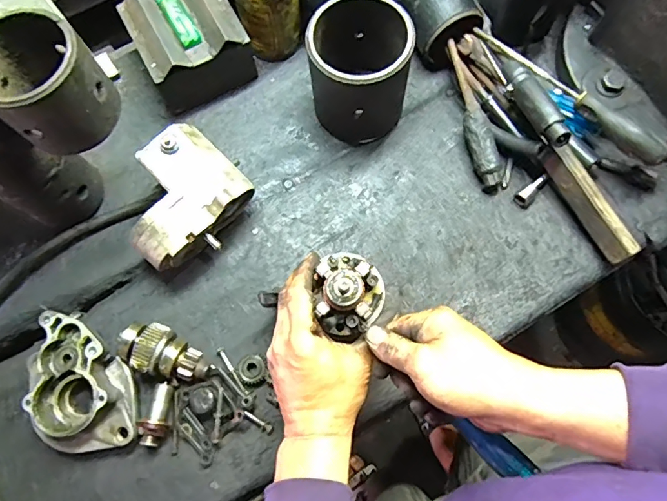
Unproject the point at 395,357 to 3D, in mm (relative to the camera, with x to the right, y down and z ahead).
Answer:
(49, 85, 362)

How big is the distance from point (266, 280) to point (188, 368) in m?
0.127

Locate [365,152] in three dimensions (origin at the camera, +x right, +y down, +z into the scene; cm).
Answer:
(4.0, -12.3, 57.8)

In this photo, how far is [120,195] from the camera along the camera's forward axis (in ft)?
1.842

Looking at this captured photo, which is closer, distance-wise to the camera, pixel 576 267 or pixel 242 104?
pixel 576 267

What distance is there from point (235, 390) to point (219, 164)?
24.4 centimetres

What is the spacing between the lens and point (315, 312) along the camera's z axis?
0.389 metres

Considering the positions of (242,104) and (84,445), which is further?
(242,104)

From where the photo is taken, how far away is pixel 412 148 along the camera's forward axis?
22.79 inches

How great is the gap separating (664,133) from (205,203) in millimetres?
529

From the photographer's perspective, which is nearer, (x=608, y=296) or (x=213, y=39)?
(x=213, y=39)

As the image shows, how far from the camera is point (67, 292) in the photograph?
1.770ft

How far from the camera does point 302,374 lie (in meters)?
0.379

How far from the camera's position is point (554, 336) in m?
1.306

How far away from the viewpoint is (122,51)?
1.986 ft

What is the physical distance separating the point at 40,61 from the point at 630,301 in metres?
1.121

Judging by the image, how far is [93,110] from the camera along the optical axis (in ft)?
1.259

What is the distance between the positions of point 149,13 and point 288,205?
26.8 centimetres

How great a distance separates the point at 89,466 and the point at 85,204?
0.289m

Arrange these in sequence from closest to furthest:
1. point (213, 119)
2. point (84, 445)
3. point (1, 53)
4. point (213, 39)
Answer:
point (1, 53) < point (84, 445) < point (213, 39) < point (213, 119)

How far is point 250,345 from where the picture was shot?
1.716 feet

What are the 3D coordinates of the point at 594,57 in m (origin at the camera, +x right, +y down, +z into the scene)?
(0.317, -0.235, 0.559)

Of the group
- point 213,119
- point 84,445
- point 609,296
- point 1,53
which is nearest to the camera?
point 1,53
